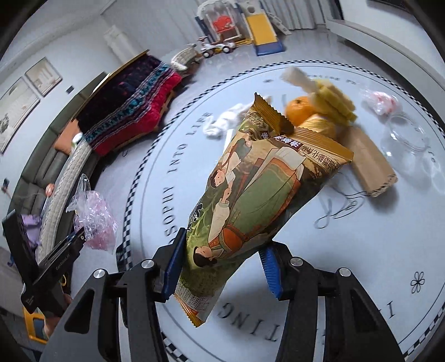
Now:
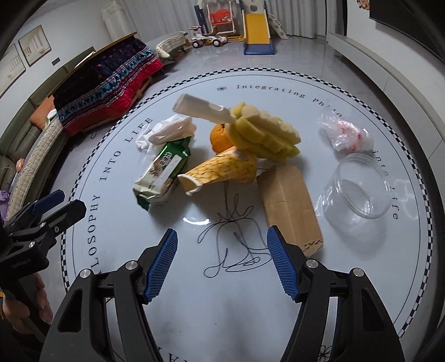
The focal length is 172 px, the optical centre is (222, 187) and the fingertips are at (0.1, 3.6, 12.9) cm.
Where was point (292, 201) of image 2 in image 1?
[369, 148]
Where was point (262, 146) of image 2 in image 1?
[338, 110]
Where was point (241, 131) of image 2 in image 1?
[326, 97]
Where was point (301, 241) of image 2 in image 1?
[386, 174]
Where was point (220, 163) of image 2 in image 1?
[316, 122]
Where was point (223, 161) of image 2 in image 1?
[317, 121]
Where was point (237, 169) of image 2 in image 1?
[328, 127]
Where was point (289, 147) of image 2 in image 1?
[351, 112]
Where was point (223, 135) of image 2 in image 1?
[302, 108]
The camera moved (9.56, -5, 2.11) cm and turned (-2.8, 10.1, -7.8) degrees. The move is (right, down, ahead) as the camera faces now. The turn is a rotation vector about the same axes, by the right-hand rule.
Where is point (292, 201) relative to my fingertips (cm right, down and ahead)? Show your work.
Same point in image 1: (369, 148)
Lens distortion: too large to triangulate
Depth ≈ 16.7 cm
Right of the camera ≈ 7.3 cm
Down from the camera ≈ 1.4 cm
Offset = (right, down, depth) - fingertips = (7.3, 1.4, 16.7) - (0.1, 3.6, 12.9) = (7.2, -2.2, 3.8) cm
Would closing now pinch that exact spot? no
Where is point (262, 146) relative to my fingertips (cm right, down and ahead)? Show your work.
Same point in image 1: (338, 110)
Lens distortion: too large to triangulate
Depth ≈ 17.9 cm
Right of the camera ≈ 4.4 cm
Down from the camera ≈ -4.5 cm
Offset = (right, down, depth) - fingertips = (4.4, -4.5, 17.9) - (0.1, 3.6, 12.9) = (4.3, -8.1, 5.0) cm
Would closing now pinch that exact spot? no
